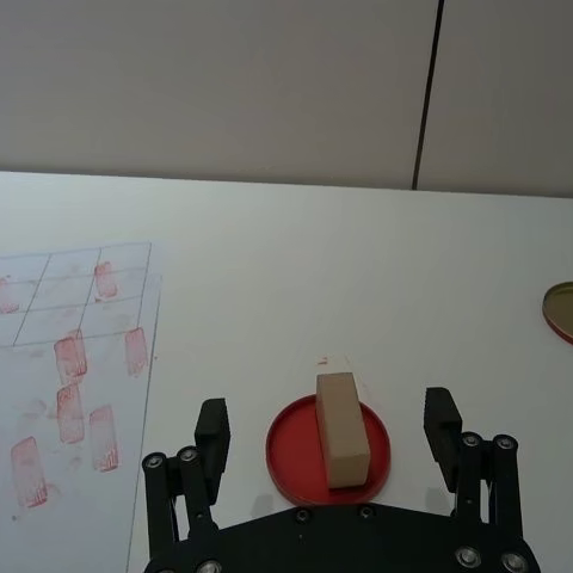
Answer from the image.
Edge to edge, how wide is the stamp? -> 2 centimeters
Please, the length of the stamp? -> 5 centimeters
